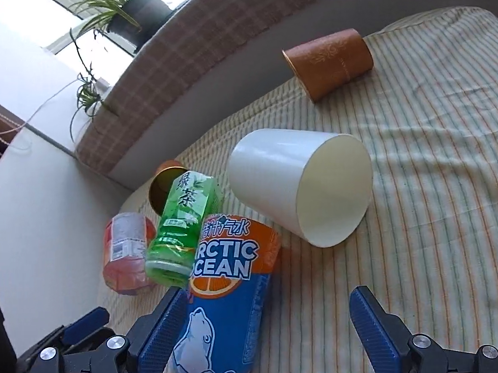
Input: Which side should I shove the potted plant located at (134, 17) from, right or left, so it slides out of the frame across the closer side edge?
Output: Right
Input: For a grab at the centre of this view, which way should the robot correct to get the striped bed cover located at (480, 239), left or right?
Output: Right
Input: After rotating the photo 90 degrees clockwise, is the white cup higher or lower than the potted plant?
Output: Lower
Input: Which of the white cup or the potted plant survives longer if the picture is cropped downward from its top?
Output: The white cup
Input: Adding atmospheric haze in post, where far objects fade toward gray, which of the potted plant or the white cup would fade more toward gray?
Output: The potted plant
